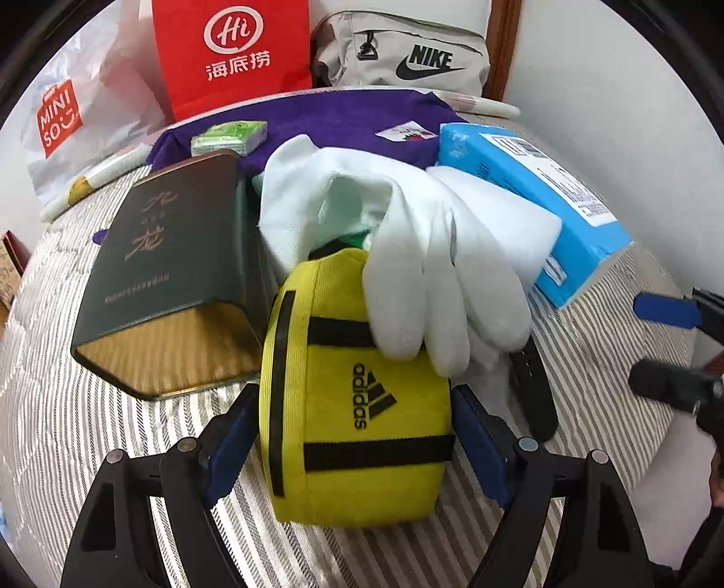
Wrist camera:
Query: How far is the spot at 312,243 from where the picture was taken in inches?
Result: 4.9
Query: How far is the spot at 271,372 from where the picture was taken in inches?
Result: 3.7
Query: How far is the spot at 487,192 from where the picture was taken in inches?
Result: 5.0
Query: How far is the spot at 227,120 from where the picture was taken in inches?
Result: 9.9
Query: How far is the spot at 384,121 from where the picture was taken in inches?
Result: 11.3
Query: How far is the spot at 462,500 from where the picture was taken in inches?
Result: 3.8
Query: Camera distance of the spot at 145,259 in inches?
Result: 3.1
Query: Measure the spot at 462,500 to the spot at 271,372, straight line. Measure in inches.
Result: 3.9
